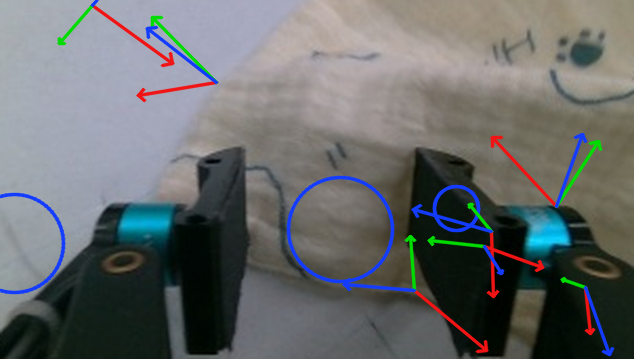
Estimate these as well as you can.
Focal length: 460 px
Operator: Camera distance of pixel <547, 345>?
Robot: 7.1 centimetres
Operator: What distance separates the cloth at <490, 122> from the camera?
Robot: 11.4 centimetres
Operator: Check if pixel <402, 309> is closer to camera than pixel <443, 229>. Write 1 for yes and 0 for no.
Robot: 0
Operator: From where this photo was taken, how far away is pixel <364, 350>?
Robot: 10.7 centimetres
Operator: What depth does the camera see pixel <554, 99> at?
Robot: 11.1 centimetres
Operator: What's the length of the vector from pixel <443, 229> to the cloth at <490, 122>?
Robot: 4.1 centimetres
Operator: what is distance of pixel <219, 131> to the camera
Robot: 11.4 centimetres
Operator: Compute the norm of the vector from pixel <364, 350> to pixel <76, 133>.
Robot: 9.5 centimetres
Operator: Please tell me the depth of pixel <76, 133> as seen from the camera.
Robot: 12.3 centimetres
